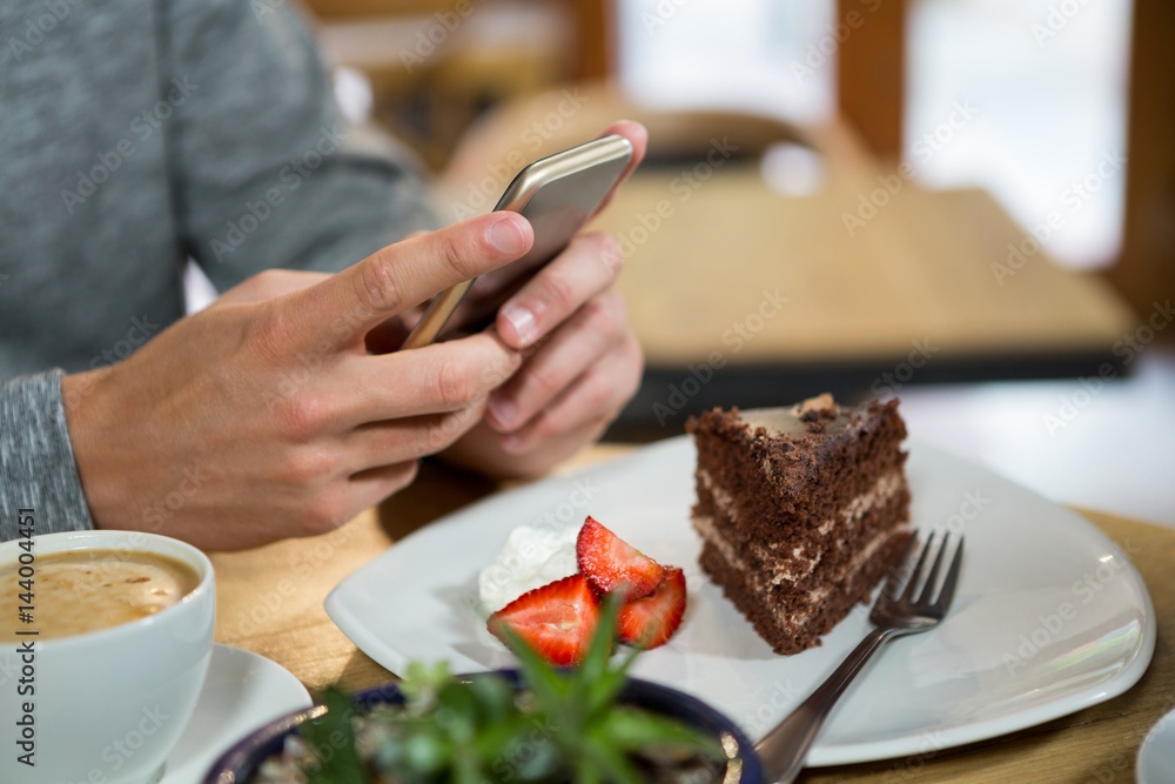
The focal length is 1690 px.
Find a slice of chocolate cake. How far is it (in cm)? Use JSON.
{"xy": [799, 511], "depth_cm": 57.7}
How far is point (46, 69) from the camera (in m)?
0.726
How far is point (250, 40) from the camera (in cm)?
81.4
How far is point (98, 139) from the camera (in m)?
0.761
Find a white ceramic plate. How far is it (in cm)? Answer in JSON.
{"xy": [920, 684], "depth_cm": 52.3}
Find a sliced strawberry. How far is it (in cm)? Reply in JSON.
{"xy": [552, 620], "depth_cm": 53.0}
